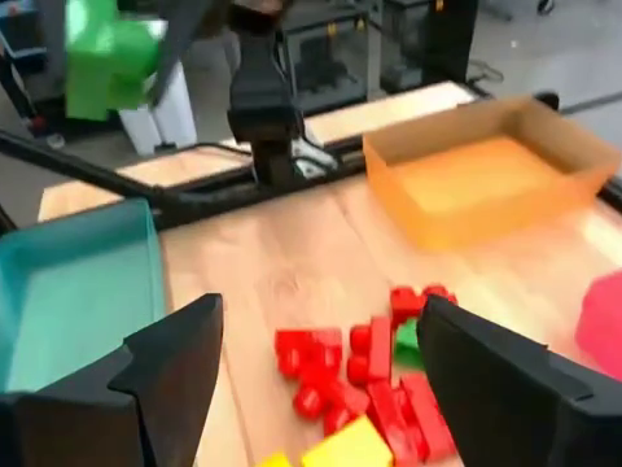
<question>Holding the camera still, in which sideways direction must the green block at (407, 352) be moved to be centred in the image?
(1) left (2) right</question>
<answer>1</answer>
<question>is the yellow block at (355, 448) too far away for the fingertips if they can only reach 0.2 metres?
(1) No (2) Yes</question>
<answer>2</answer>
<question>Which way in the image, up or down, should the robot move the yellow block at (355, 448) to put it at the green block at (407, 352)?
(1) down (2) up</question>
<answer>2</answer>
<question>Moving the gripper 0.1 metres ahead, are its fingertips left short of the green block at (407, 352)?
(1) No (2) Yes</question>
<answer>2</answer>
